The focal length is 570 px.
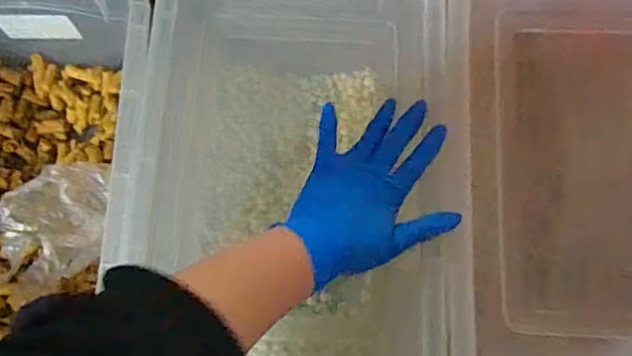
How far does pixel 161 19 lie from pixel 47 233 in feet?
0.827

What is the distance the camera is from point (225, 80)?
26.08 inches

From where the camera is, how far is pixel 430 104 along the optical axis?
0.521m

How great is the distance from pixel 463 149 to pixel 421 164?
0.041m

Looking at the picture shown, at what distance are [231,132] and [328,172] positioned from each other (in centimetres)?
21.0

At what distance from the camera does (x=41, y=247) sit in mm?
595

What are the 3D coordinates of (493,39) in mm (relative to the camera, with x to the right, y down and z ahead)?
(162, -125, 526)

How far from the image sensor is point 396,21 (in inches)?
21.54

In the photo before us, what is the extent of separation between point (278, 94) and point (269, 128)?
41 millimetres

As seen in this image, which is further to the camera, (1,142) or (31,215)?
(1,142)

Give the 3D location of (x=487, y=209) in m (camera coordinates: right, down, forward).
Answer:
(0.146, 0.027, 0.482)

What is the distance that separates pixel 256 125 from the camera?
2.224 ft

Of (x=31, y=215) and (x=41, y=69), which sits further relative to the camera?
(x=41, y=69)

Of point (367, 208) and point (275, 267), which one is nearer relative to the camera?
point (275, 267)

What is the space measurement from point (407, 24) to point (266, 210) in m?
0.256

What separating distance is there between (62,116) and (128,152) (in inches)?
9.40

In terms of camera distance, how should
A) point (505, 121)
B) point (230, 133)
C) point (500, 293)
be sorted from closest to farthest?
point (500, 293) < point (505, 121) < point (230, 133)

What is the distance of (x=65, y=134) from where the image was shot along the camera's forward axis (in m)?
0.690

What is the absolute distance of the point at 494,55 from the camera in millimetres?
525

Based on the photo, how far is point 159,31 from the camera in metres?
0.541

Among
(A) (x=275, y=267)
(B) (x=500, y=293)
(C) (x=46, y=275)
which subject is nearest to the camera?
(A) (x=275, y=267)

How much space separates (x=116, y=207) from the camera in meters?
0.495

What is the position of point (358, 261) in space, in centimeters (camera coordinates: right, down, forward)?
(3.5, 6.9, 46.1)
